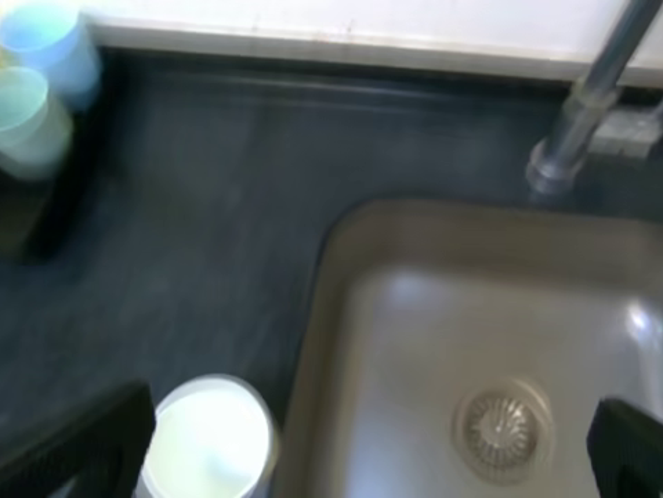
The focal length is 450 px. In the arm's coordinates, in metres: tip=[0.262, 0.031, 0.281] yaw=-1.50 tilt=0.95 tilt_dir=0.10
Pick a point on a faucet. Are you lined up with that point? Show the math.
Faucet: pixel (558, 152)
Spot straight below the gripper: (380, 459)
Error right in the image: about 0.162 m
Error up in the image: about 0.265 m
Image right, in the arm's axes = (cos(yaw), sin(yaw)) = (cos(-1.50), sin(-1.50)) = (0.071, -0.997)
Image up, in the arm's axes = (-sin(yaw), cos(yaw)) = (0.997, 0.071)
Move = error right * image right + error up * image up = 0.162 * (0.071, -0.997) + 0.265 * (0.997, 0.071) = (0.276, -0.143) m
Goal = tip + move = (0.262, 0.031) + (0.276, -0.143) = (0.538, -0.112) m
Distance to move = sqrt(0.276^2 + (-0.143)^2) = 0.311 m
Lined up (within 0.02 m)? 0.311 >= 0.02, so no
